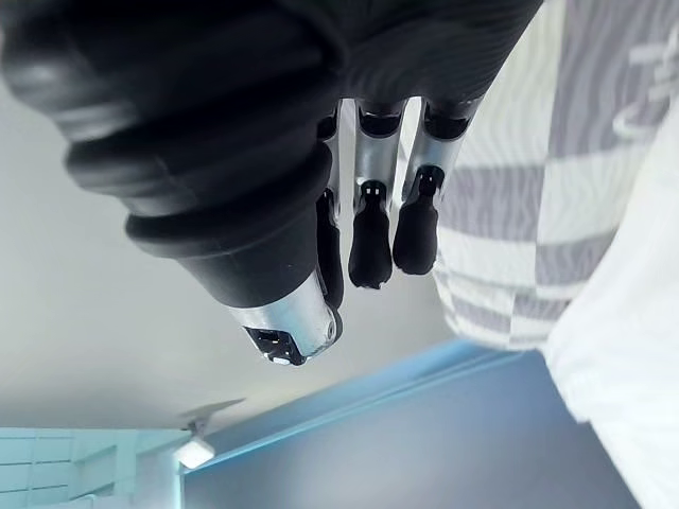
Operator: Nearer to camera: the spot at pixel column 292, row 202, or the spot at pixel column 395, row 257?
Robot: The spot at pixel column 292, row 202.
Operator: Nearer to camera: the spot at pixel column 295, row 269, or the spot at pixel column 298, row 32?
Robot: The spot at pixel column 298, row 32.
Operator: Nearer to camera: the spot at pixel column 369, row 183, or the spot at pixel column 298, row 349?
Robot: The spot at pixel column 298, row 349.
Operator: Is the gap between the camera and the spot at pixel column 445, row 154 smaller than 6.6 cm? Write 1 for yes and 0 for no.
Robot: 0
